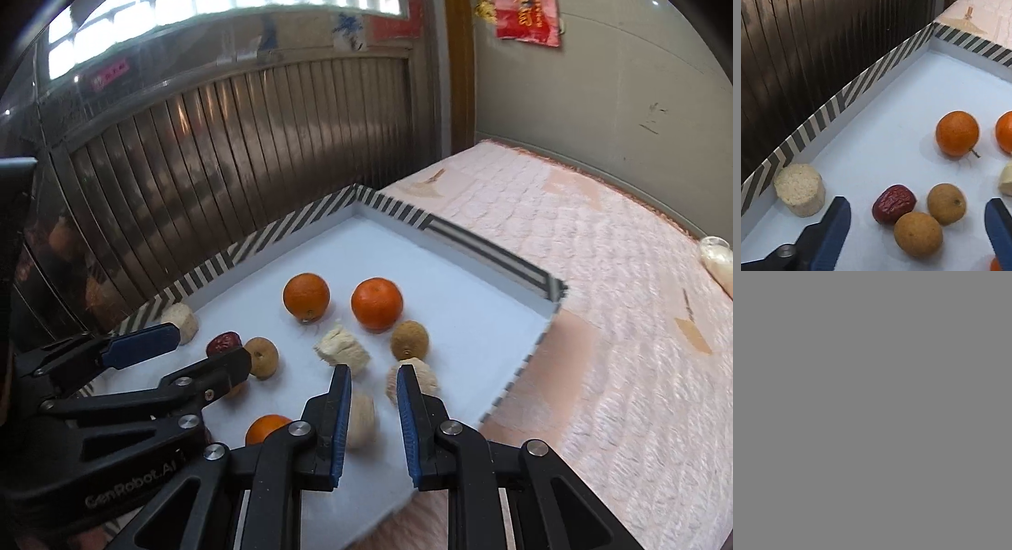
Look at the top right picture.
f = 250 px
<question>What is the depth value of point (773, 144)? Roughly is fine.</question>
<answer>around 35 cm</answer>
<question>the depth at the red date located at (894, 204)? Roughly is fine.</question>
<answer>around 14 cm</answer>
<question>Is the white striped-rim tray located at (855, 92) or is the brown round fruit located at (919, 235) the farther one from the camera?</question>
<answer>the white striped-rim tray</answer>
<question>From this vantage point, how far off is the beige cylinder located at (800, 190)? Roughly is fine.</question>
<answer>around 15 cm</answer>
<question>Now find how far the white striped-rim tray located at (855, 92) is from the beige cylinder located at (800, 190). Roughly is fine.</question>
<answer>around 9 cm</answer>
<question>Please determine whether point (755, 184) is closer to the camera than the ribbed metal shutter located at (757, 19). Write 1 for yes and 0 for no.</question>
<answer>1</answer>
